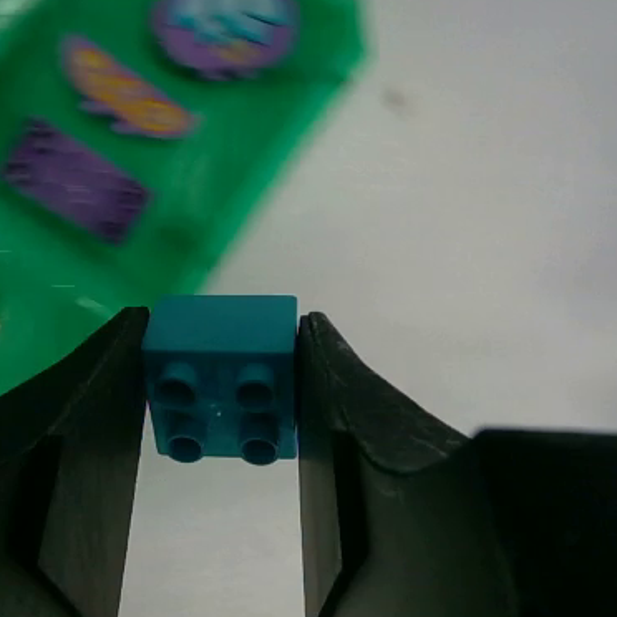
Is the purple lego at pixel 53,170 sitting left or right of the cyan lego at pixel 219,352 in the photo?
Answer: left
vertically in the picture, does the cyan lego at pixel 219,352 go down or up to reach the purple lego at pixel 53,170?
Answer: up
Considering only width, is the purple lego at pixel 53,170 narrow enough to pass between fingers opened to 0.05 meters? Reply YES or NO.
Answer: YES
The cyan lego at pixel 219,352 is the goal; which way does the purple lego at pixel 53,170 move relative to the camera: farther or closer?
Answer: closer
